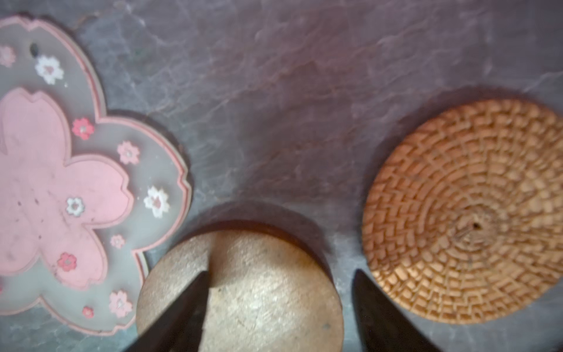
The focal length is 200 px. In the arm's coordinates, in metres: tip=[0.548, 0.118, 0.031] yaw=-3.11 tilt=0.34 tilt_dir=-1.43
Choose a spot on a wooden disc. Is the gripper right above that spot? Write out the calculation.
Wooden disc: at (274, 308)
Going straight down, the gripper lands at: (278, 284)
Gap right in the picture ≈ -0.001 m
Gap up in the picture ≈ -0.013 m
Picture right, in the arm's axes = (cos(yaw), sin(yaw)) = (cos(-3.11), sin(-3.11)) = (-1.000, -0.032)
Picture up, in the arm's axes = (-sin(yaw), cos(yaw)) = (0.032, -1.000)
Move = gap right * picture right + gap up * picture up = -0.001 * (-1.000, -0.032) + (-0.013) * (0.032, -1.000) = (0.001, 0.013) m
Target = tip + move = (0.548, 0.118) + (0.001, 0.013) = (0.549, 0.131) m
Distance to move = sqrt(0.001^2 + 0.013^2) = 0.013 m
Lined up (within 0.02 m)? 0.013 < 0.02, so yes
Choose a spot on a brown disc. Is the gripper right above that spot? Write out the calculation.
Brown disc: at (462, 230)
Going straight down, the gripper lands at: (278, 284)
Gap right in the picture ≈ 0.090 m
Gap up in the picture ≈ 0.024 m
Picture right, in the arm's axes = (cos(yaw), sin(yaw)) = (cos(-3.11), sin(-3.11)) = (-1.000, -0.032)
Picture up, in the arm's axes = (-sin(yaw), cos(yaw)) = (0.032, -1.000)
Move = gap right * picture right + gap up * picture up = 0.090 * (-1.000, -0.032) + 0.024 * (0.032, -1.000) = (-0.089, -0.027) m
Target = tip + move = (0.548, 0.118) + (-0.089, -0.027) = (0.459, 0.091) m
Distance to move = sqrt((-0.089)^2 + (-0.027)^2) = 0.093 m
Lined up (within 0.02 m)? 0.093 >= 0.02, so no
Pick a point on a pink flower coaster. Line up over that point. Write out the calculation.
Pink flower coaster: at (96, 189)
Going straight down, the gripper lands at: (278, 284)
Gap right in the picture ≈ -0.095 m
Gap up in the picture ≈ 0.040 m
Picture right, in the arm's axes = (cos(yaw), sin(yaw)) = (cos(-3.11), sin(-3.11)) = (-1.000, -0.032)
Picture up, in the arm's axes = (-sin(yaw), cos(yaw)) = (0.032, -1.000)
Move = gap right * picture right + gap up * picture up = -0.095 * (-1.000, -0.032) + 0.040 * (0.032, -1.000) = (0.096, -0.037) m
Target = tip + move = (0.548, 0.118) + (0.096, -0.037) = (0.644, 0.081) m
Distance to move = sqrt(0.096^2 + (-0.037)^2) = 0.103 m
Lined up to begin with (within 0.02 m)? 0.103 >= 0.02, so no
